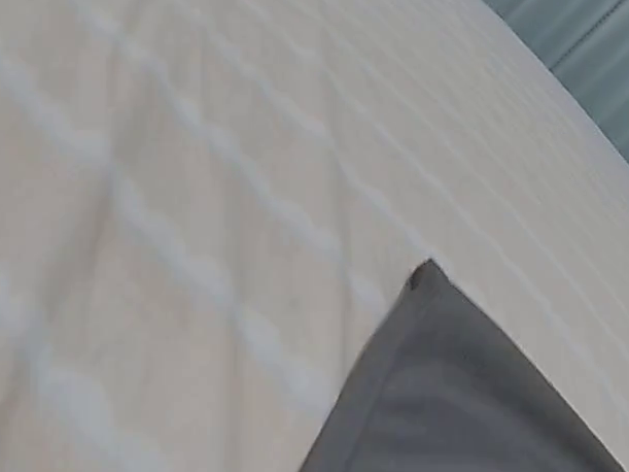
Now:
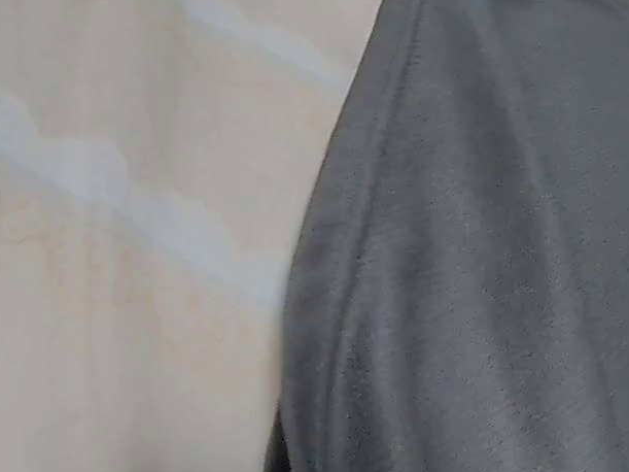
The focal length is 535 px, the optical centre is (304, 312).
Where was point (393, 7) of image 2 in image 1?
out of view
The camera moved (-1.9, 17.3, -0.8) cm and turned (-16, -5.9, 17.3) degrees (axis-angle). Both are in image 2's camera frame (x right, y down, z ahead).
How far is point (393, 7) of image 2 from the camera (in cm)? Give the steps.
Match in image 1: out of view, so can't triangulate
Depth ≈ 18.1 cm
